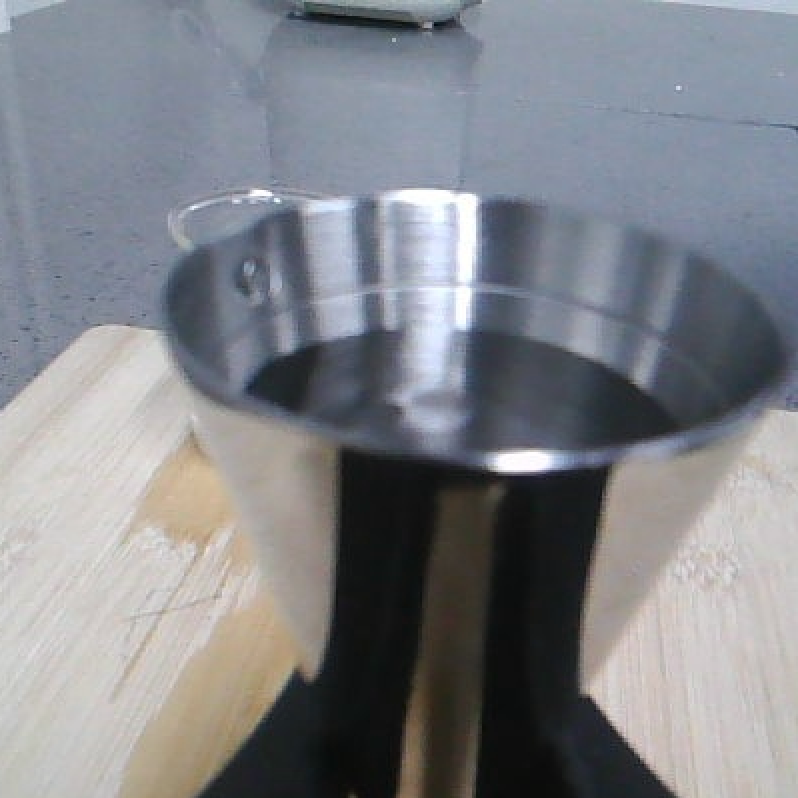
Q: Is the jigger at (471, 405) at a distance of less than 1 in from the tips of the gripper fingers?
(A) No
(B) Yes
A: A
